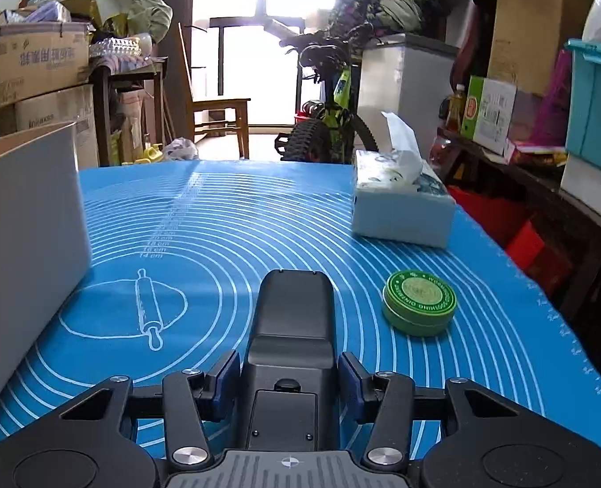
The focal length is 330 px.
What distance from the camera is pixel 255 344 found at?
0.120m

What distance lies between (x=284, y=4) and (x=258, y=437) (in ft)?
10.731

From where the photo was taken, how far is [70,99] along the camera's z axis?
814 mm

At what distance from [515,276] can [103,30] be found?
201.0 centimetres

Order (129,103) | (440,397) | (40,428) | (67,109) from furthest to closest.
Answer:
(129,103) → (67,109) → (440,397) → (40,428)

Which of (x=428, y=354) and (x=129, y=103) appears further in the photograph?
(x=129, y=103)

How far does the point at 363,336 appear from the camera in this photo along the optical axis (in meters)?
0.189

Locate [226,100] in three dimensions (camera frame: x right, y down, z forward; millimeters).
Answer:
(-414, -840, 1758)

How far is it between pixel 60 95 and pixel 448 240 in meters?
1.104

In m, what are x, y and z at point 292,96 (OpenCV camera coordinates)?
(-0.065, -1.416, 2.954)

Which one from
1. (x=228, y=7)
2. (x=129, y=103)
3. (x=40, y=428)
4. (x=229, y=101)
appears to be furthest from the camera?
(x=228, y=7)

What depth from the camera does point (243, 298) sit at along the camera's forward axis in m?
0.214

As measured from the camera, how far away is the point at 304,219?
1.067 feet

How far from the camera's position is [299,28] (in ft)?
8.407

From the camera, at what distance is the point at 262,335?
0.125 m

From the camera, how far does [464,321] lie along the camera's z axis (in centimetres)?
20.5

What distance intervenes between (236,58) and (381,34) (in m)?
1.555

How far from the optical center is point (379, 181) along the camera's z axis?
0.279m

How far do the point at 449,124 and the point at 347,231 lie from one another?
1021mm

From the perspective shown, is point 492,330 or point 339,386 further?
point 492,330

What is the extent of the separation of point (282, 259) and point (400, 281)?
9.5 centimetres

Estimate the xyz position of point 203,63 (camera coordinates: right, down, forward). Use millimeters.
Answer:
(-808, -1582, 2481)

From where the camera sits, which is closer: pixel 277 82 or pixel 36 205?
pixel 36 205
